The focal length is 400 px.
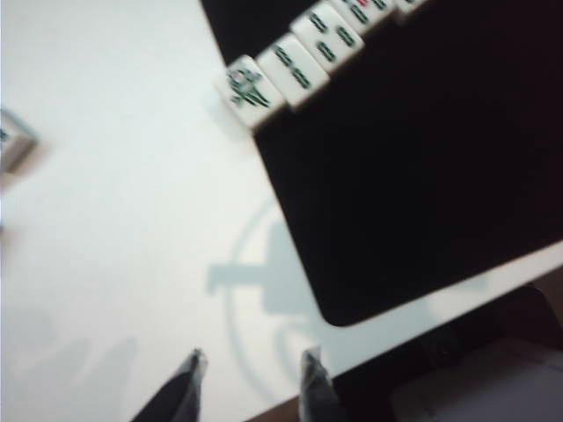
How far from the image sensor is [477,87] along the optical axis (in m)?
0.292

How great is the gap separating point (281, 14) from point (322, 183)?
0.439 ft

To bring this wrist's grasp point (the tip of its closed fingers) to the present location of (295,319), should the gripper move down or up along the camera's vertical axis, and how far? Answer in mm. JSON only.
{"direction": "down", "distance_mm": 40}

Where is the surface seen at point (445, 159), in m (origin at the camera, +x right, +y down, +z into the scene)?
(0.113, -0.038, 0.289)

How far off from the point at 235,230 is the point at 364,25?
0.172m

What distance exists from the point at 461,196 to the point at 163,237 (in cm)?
21.9

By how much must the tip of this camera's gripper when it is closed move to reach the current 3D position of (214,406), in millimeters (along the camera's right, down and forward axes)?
(-44, 101, 191)

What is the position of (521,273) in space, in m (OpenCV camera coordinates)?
(0.164, 0.044, 0.283)

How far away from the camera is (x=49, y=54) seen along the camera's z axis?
0.317 m

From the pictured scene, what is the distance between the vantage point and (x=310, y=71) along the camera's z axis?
27.8 cm

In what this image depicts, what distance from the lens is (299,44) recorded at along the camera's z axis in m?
0.280

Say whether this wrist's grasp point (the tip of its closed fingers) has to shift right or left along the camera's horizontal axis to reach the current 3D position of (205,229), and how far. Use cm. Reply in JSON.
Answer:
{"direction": "left", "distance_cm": 5.3}

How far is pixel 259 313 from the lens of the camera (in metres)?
0.290

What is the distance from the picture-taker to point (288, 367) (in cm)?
28.6

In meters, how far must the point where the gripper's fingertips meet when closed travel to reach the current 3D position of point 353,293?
0.199

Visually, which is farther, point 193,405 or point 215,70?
point 215,70

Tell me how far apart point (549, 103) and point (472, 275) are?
13.6 centimetres

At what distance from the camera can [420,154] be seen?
29.0 cm

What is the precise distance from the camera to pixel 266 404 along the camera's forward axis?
285mm

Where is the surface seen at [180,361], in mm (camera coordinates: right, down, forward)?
(-78, 108, 290)

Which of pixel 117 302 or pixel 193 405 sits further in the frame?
pixel 117 302

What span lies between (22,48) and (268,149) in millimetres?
216

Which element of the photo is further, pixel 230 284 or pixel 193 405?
pixel 230 284

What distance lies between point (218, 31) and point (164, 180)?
122 mm

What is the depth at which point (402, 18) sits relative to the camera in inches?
11.31
